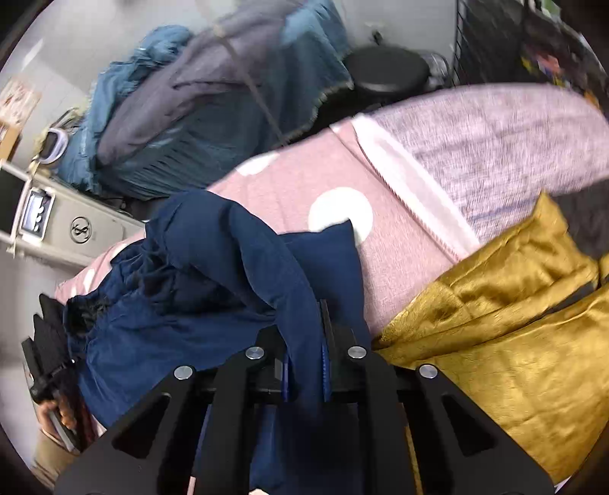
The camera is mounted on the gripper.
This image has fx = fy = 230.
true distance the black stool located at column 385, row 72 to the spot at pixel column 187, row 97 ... 59 centimeters
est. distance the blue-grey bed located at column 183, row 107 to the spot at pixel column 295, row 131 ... 35 centimeters
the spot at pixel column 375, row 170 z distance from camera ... 23 centimeters
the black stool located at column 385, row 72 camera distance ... 57 centimeters
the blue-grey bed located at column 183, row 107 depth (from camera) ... 48 centimeters
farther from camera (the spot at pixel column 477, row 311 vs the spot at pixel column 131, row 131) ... the spot at pixel column 131, row 131
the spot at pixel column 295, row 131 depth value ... 67 centimeters
